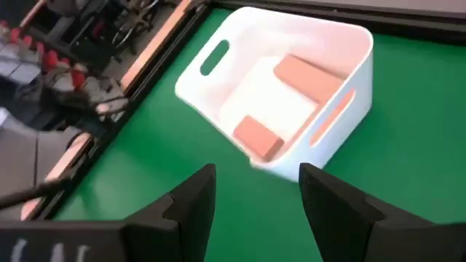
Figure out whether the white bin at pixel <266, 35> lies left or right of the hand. right
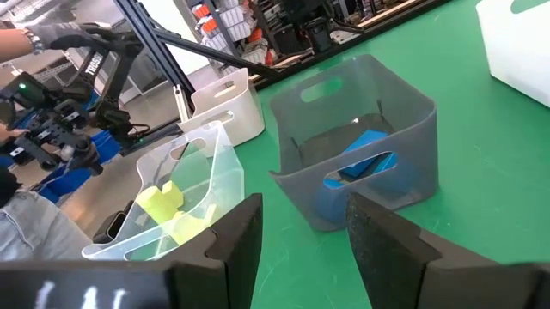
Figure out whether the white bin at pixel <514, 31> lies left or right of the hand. right
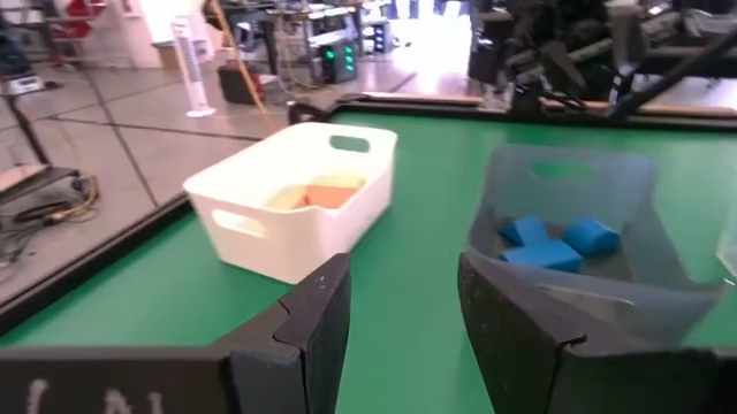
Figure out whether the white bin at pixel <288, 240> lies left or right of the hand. left
